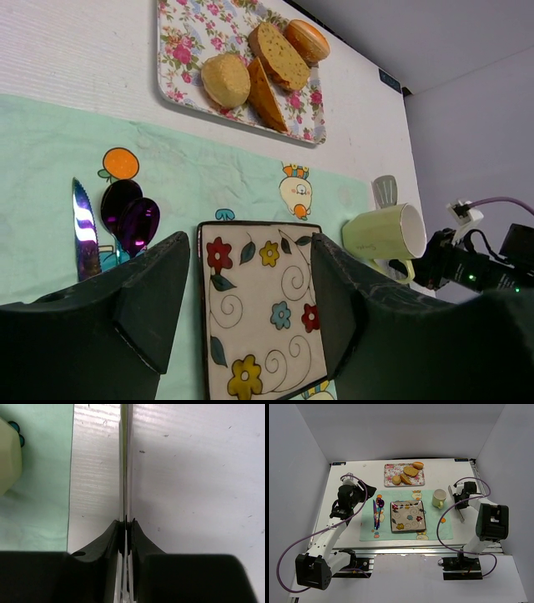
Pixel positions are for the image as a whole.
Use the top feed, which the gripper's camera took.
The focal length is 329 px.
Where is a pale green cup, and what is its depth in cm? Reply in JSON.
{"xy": [380, 233], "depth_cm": 48.5}
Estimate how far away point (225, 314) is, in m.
0.366
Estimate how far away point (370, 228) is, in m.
0.502
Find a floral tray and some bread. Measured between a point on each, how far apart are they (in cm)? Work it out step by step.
Floral tray: pixel (174, 75), depth ~ 39.0 cm
Bread: pixel (226, 80), depth ~ 39.3 cm
Gap across the image ~ 6.2 cm
Depth gap = 39.3 - 39.0 = 0.3 cm
Total distance = sqrt(gap across the image**2 + depth gap**2) = sqrt(6.2**2 + 0.3**2) = 6.2 cm
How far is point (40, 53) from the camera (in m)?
0.302
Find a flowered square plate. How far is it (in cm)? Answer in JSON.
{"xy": [258, 317], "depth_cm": 39.7}
